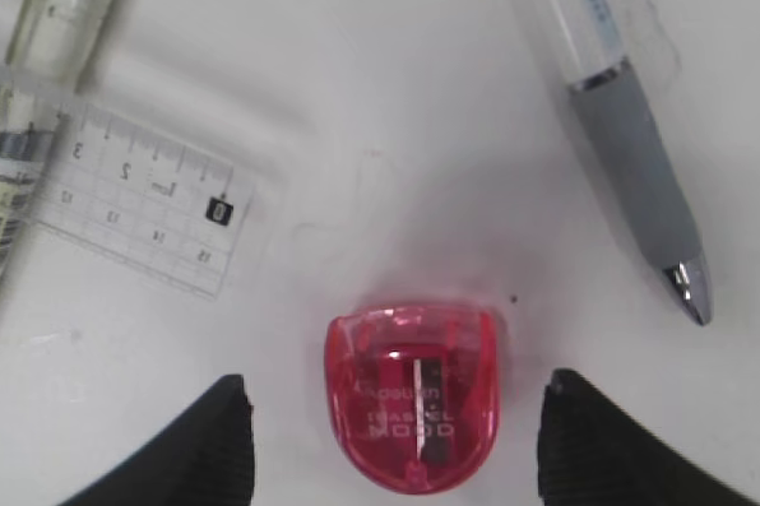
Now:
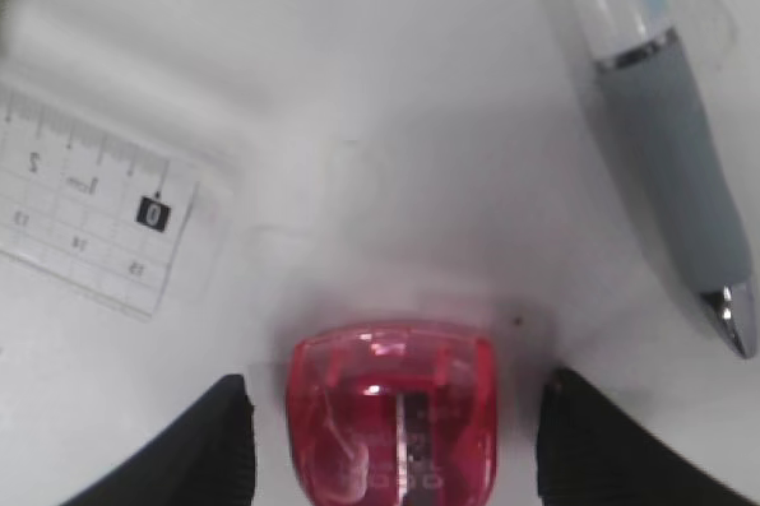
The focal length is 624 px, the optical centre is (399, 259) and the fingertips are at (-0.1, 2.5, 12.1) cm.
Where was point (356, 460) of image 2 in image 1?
[382, 413]
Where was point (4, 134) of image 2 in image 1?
[102, 149]
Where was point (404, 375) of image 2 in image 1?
[420, 341]
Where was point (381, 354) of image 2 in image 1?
[402, 325]
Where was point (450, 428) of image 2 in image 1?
[459, 385]
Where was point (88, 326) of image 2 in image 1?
[161, 308]
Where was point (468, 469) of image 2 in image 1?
[475, 421]
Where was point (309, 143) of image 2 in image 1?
[342, 154]
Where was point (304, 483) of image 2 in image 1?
[339, 437]
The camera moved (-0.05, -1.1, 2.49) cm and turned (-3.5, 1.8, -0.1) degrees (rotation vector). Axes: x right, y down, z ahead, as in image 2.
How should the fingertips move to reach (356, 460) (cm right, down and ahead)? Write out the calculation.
In image 1: (382, 413)
Lens distortion: small
Without the rotation = (382, 413) rotated by (3.5, -1.8, 0.1) degrees = (362, 373)
Parallax in y = 373 - 460 = -87 px
Pixels from centre = 373 - 259 = 114 px
Depth = (focal length * move down - pixels from centre * move ahead) / parallax = (624 * (-1.1) - 114 * 2.49) / (-87) = (-686.4 - 283.86) / (-87) = -970.26 / (-87) = 11.2 cm
Right of the camera = (x - centre x) * depth / focal length = (356 - 399) * 11.2 / 624 = -0.8 cm
Down from the camera = (y - centre y) * depth / focal length = (460 - 259) * 11.2 / 624 = 3.6 cm
From the fingertips = (right, down, depth) - fingertips = (-0.8, 3.6, 11.2) - (-0.1, 2.5, 12.1) = (-0.7, 1.1, -0.9) cm
Between the fingers? yes
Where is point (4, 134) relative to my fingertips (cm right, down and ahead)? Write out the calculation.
In image 1: (102, 149)
Lens distortion: small
Without the rotation = (102, 149) rotated by (3.5, -1.8, 0.1) degrees = (74, 107)
Parallax in x = 74 - 4 = 70 px
Pixels from centre = 74 - 399 = -325 px
Depth = (focal length * move right - pixels from centre * move ahead) / parallax = (624 * (-0.05) - (-325) * 2.49) / 70 = (-31.2 - (-809.25)) / 70 = 778.05 / 70 = 11.1 cm
Right of the camera = (x - centre x) * depth / focal length = (4 - 399) * 11.1 / 624 = -7.0 cm
Down from the camera = (y - centre y) * depth / focal length = (134 - 259) * 11.1 / 624 = -2.2 cm
From the fingertips = (right, down, depth) - fingertips = (-7.0, -2.2, 11.1) - (-0.1, 2.5, 12.1) = (-6.9, -4.7, -1.0) cm
Between the fingers? no
